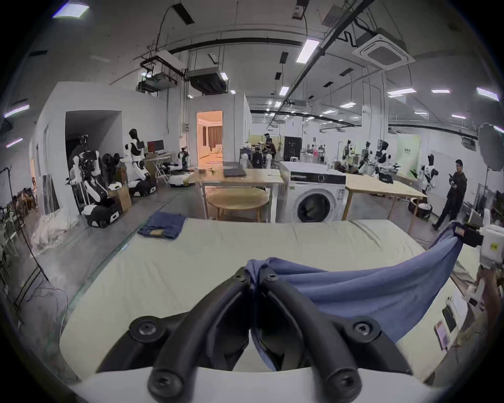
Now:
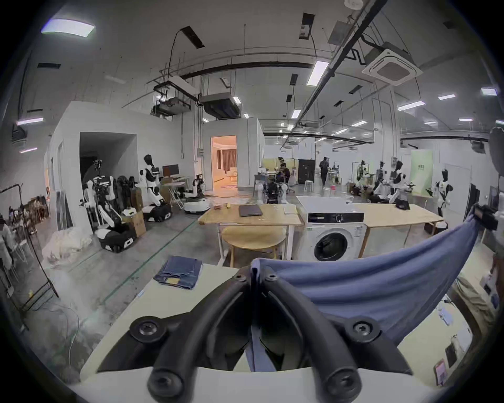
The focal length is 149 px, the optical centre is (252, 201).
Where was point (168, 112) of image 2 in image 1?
[153, 88]
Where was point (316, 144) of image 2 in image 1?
[304, 124]
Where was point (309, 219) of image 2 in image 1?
[292, 178]
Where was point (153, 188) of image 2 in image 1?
[138, 162]
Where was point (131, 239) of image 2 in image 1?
[117, 213]
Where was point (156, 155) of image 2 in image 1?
[140, 130]
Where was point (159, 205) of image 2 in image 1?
[144, 179]
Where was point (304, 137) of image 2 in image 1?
[291, 116]
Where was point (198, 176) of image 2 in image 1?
[183, 149]
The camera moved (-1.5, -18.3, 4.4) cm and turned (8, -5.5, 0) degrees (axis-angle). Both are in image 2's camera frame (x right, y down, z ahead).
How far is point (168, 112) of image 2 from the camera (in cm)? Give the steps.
Same point in image 1: (153, 88)
Lens distortion: too large to triangulate
Estimated depth ≈ 438.6 cm
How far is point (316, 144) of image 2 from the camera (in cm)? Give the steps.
Same point in image 1: (304, 124)
Lens distortion: too large to triangulate
Estimated depth ≈ 708.3 cm
